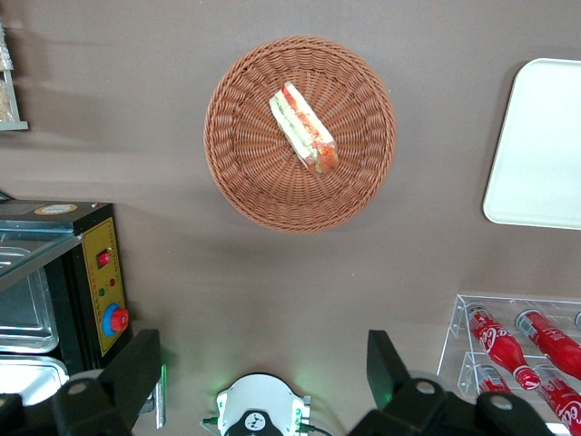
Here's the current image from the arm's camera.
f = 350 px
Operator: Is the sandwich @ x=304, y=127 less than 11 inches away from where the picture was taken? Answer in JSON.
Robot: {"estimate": false}
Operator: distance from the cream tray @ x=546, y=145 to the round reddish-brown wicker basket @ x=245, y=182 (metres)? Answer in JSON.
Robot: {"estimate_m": 0.501}
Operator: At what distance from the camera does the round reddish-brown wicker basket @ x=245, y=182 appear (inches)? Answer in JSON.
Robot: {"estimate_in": 23.4}
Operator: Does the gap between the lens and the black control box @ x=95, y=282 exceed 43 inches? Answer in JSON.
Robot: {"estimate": false}
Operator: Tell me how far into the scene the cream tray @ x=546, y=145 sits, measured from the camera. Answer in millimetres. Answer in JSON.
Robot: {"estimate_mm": 577}
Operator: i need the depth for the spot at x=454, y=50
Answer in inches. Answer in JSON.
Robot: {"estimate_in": 21.2}
